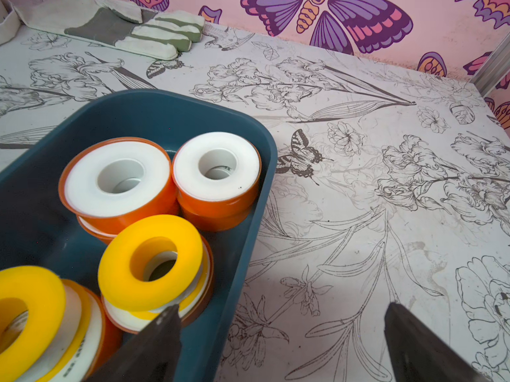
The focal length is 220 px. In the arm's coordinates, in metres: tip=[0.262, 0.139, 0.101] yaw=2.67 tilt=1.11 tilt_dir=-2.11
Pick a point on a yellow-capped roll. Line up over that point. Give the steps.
Yellow-capped roll: at (39, 289)
Going straight down, the gripper lands at: (267, 341)
Error right in the image ≈ -0.132 m
Error up in the image ≈ 0.015 m
Image right, in the arm's axes = (cos(yaw), sin(yaw)) = (cos(2.67), sin(2.67)) = (-0.891, 0.454)
Image up, in the arm's axes = (-sin(yaw), cos(yaw)) = (-0.454, -0.891)
Move = error right × image right + error up × image up = -0.132 × (-0.891, 0.454) + 0.015 × (-0.454, -0.891) = (0.111, -0.073) m
New position = tip + move = (0.262, 0.139) + (0.111, -0.073) = (0.373, 0.066) m
Distance to move = √(0.111² + (-0.073)²) = 0.133 m
Already lined up (within 0.02 m)? 0.133 ≥ 0.02, so no
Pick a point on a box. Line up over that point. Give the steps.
Box: at (165, 112)
Going straight down, the gripper lands at: (267, 341)
Error right in the image ≈ -0.115 m
Error up in the image ≈ 0.171 m
Image right, in the arm's axes = (cos(yaw), sin(yaw)) = (cos(2.67), sin(2.67)) = (-0.891, 0.454)
Image up, in the arm's axes = (-sin(yaw), cos(yaw)) = (-0.454, -0.891)
Move = error right × image right + error up × image up = -0.115 × (-0.891, 0.454) + 0.171 × (-0.454, -0.891) = (0.025, -0.205) m
New position = tip + move = (0.262, 0.139) + (0.025, -0.205) = (0.287, -0.066) m
Distance to move = √(0.025² + (-0.205)²) = 0.207 m
Already lined up (within 0.02 m)? 0.207 ≥ 0.02, so no
